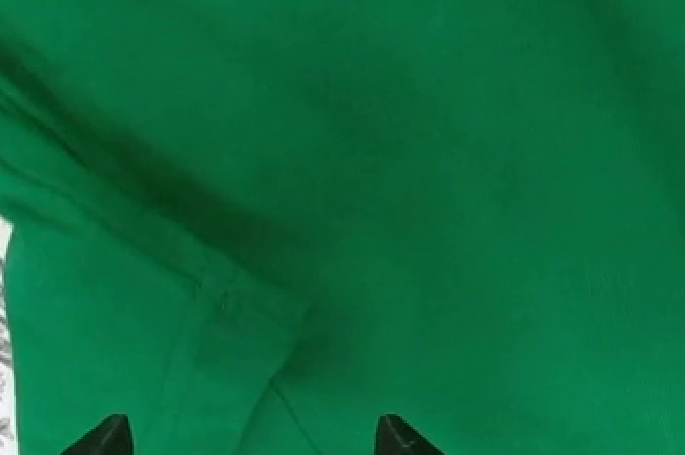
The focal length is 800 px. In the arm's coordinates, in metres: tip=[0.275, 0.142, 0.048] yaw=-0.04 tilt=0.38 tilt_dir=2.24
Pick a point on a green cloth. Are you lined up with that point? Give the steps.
Green cloth: at (490, 139)
Going straight down, the gripper lands at: (289, 341)
Gap right in the picture ≈ 0.035 m
Gap up in the picture ≈ 0.049 m
Picture right, in the arm's axes = (cos(yaw), sin(yaw)) = (cos(-0.04), sin(-0.04)) = (0.999, -0.040)
Picture up, in the arm's axes = (-sin(yaw), cos(yaw)) = (0.040, 0.999)
Move = gap right · picture right + gap up · picture up = 0.035 · (0.999, -0.040) + 0.049 · (0.040, 0.999) = (0.037, 0.048) m
Goal = tip + move = (0.275, 0.142) + (0.037, 0.048) = (0.312, 0.190) m
Distance to move = √(0.037² + 0.048²) = 0.061 m
Lined up (within 0.02 m)? 0.061 ≥ 0.02, so no
